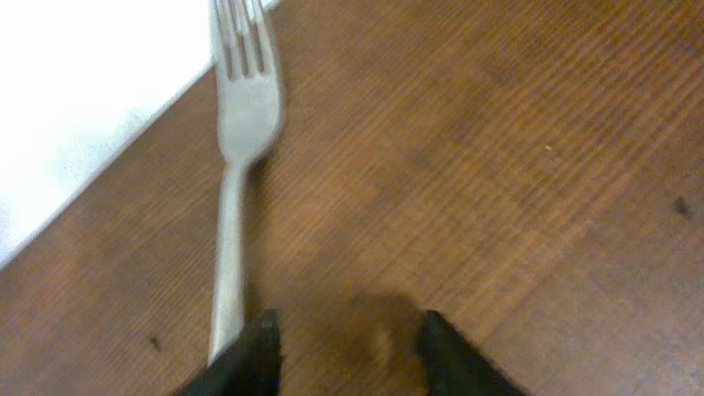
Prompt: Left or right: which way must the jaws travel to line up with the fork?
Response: left

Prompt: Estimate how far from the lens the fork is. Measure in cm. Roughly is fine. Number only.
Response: 14

